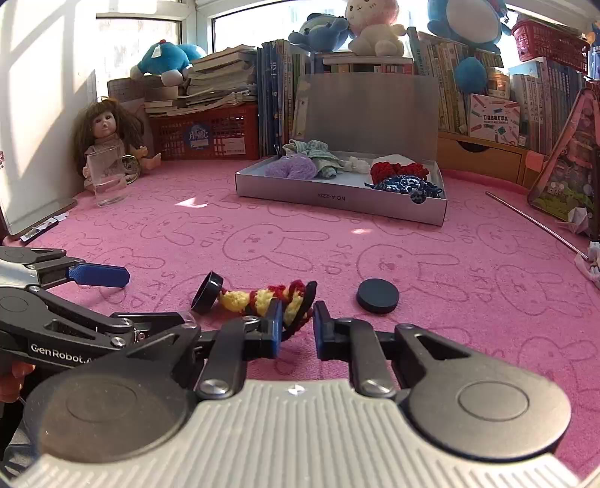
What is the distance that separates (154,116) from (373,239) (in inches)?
29.71

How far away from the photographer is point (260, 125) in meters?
0.639

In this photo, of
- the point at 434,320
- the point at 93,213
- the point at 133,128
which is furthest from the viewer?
the point at 133,128

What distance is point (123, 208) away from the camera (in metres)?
0.416

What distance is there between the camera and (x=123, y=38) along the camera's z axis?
1.853ft

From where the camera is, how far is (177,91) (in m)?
0.640

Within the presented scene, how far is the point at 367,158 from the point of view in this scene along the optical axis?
1.747 feet

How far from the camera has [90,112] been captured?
48.6cm

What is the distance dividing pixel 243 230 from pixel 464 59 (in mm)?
604

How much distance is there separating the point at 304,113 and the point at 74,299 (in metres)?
0.562

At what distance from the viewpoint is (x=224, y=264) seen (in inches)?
10.21

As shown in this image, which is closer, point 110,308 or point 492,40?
point 110,308

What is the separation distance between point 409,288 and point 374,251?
0.204 ft

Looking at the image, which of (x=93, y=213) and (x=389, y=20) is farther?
(x=389, y=20)

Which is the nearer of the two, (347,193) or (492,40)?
(347,193)

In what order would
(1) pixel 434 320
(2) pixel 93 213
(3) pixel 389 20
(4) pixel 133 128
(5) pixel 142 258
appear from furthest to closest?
(4) pixel 133 128 → (3) pixel 389 20 → (2) pixel 93 213 → (5) pixel 142 258 → (1) pixel 434 320

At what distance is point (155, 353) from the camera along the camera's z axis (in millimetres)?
71

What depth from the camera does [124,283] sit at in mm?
222

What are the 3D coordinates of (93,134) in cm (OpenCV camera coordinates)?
(-49.6, -25.4, 51.6)

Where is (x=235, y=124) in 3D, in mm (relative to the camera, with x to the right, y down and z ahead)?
(-153, -284, 647)

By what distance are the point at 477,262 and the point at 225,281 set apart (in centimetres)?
24.9

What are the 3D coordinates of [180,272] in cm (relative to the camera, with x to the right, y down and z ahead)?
(-11.0, 3.2, 24.9)

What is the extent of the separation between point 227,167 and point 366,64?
1.307 feet
